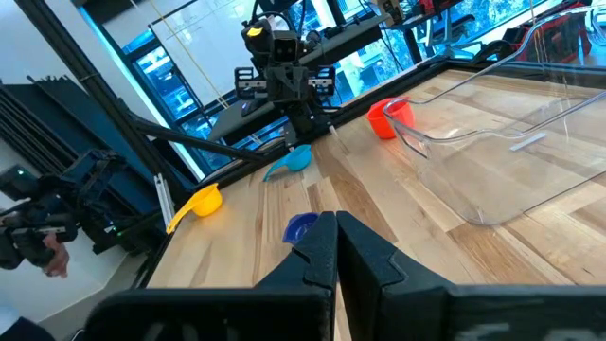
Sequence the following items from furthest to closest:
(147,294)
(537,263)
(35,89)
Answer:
(35,89) → (537,263) → (147,294)

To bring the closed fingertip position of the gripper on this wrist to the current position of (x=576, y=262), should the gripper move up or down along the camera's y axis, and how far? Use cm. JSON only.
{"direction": "down", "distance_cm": 5.0}

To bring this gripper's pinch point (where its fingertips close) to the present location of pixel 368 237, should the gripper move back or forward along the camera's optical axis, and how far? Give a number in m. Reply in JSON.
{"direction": "back", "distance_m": 0.027}

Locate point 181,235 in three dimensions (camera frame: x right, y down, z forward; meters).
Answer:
(-0.270, 0.135, 0.645)

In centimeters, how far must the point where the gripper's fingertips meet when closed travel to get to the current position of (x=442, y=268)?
21.4

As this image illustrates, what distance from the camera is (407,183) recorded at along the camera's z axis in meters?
0.42

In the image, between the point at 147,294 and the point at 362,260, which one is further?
the point at 362,260

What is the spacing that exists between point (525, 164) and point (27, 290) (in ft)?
12.95

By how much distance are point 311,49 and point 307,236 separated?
1.15m

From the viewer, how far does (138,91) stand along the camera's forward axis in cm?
333.4

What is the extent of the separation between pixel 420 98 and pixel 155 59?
3.36 metres

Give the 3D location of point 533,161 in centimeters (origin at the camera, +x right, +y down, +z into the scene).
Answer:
(24.8, -1.1, 33.6)

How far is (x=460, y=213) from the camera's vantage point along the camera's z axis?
32.4 centimetres

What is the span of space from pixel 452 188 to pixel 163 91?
3.63 meters

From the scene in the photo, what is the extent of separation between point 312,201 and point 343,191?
2.12 inches

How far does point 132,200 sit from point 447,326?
309.9 cm

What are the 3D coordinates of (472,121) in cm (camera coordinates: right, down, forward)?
(25.2, -7.7, 47.3)

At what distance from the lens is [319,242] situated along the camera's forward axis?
0.259ft

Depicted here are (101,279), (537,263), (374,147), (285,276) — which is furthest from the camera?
(101,279)

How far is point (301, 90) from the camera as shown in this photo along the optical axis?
543 mm

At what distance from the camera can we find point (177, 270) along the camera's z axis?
52.1cm

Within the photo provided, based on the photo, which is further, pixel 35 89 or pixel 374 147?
pixel 35 89

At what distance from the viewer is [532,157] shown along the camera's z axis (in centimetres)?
34.3

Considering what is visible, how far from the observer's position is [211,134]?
118.8cm

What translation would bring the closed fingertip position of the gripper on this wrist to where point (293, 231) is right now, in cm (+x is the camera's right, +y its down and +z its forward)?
(-3.2, 6.3, 30.5)

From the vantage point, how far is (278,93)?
0.54 meters

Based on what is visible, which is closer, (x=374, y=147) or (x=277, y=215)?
(x=277, y=215)
